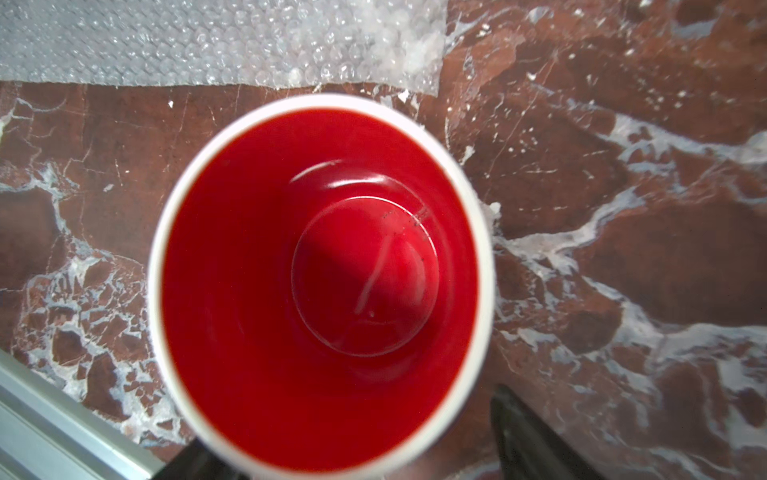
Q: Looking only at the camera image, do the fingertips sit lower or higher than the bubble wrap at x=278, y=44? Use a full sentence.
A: In the camera image, the fingertips appear lower than the bubble wrap at x=278, y=44.
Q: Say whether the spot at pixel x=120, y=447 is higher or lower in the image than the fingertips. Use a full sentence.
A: In the image, the spot at pixel x=120, y=447 appears lower than the fingertips.
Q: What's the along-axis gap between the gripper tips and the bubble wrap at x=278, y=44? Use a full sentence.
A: The axial distance from the jaws to the bubble wrap is 131 millimetres.
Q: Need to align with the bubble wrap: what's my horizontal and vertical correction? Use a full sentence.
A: To face the bubble wrap head-on, the hand should translate 60 millimetres left and 114 millimetres up.
